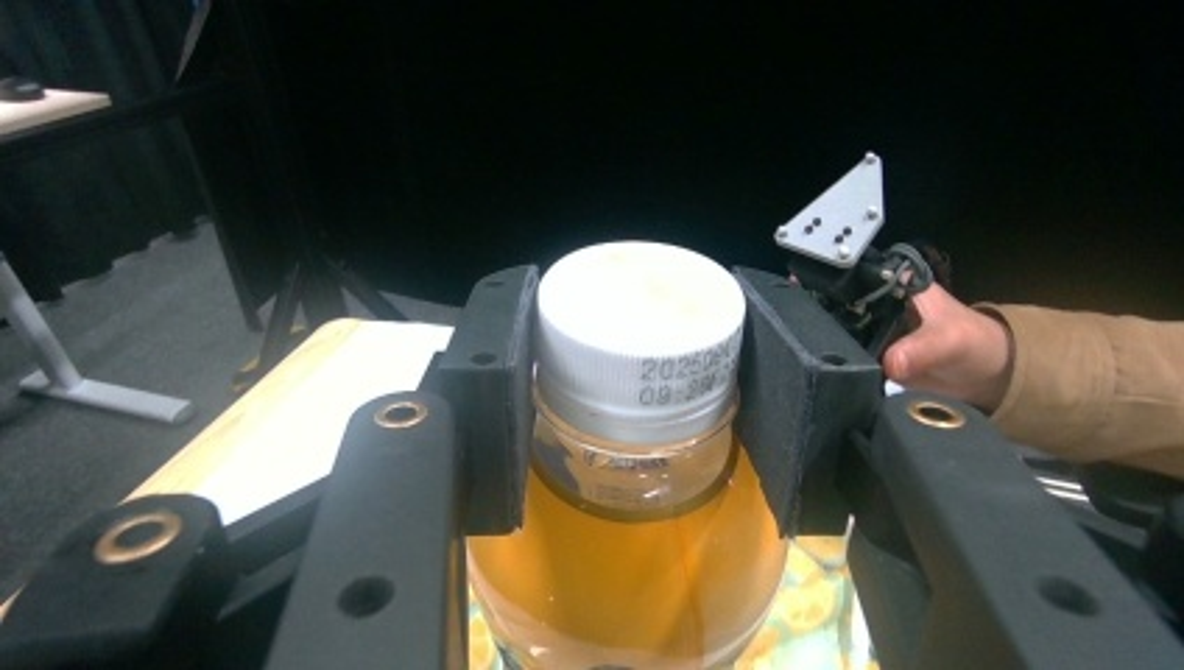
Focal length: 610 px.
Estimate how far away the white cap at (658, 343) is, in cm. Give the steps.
Actual size ≈ 3.0 cm
Edge pixels: (540, 339), (738, 347)
Apparent size = √((738 - 540)² + (347 - 339)²) = 198 px
Distance = focal length · actual size / apparent size = 610 · 3.0 / 198 = 9.2 cm
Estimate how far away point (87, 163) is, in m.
1.942
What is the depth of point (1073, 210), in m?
0.786
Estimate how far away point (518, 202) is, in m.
1.221
